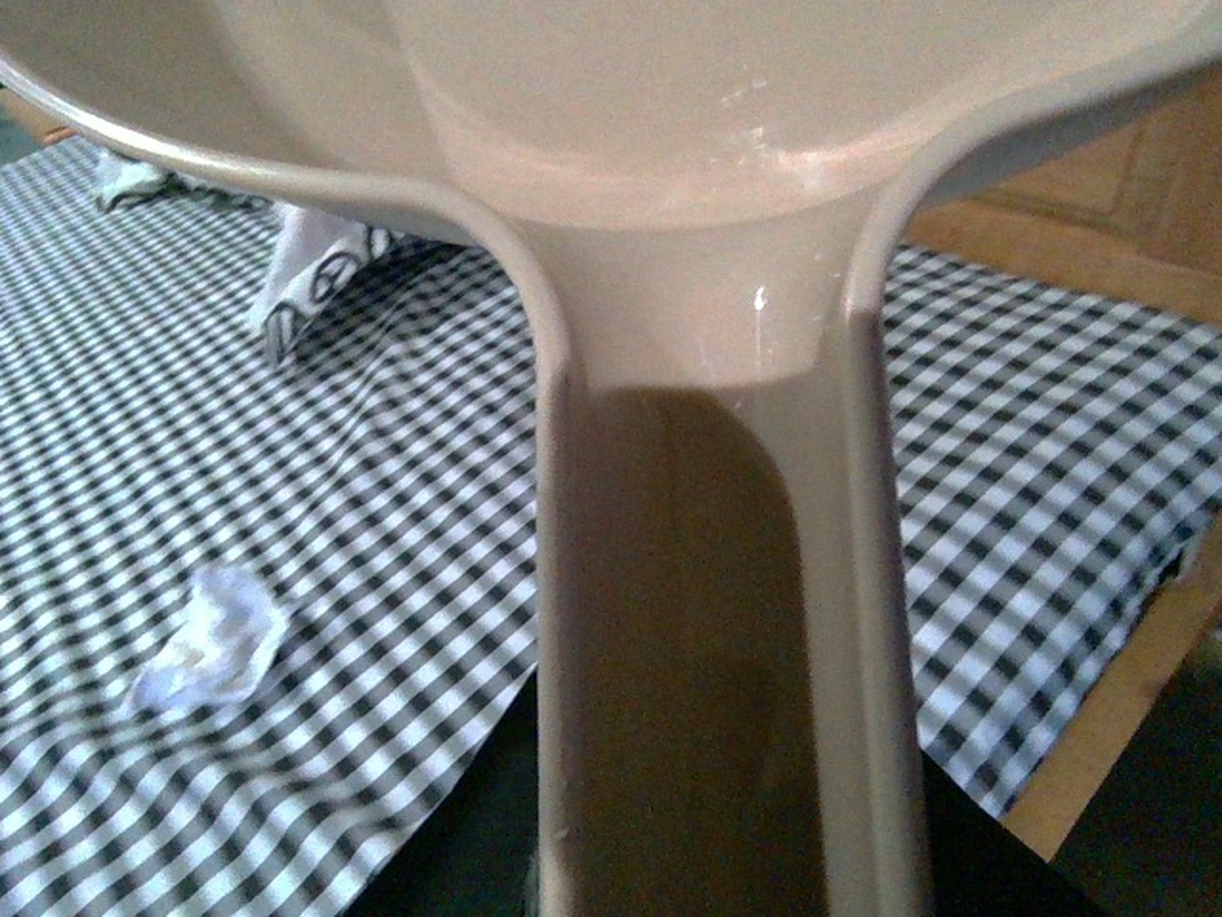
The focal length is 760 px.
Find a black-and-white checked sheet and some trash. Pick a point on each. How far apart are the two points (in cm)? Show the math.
Black-and-white checked sheet: at (384, 480), depth: about 48.7 cm
Trash: at (207, 640), depth: about 41.5 cm
Offset across the image: about 11.6 cm
Depth offset = 48.7 - 41.5 = 7.2 cm
Straight-line distance = sqrt(offset across the image^2 + depth offset^2) = sqrt(11.6^2 + 7.2^2) = 13.7 cm
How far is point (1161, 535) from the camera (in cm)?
36.2
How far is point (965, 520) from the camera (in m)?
0.38
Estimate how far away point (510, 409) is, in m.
0.51
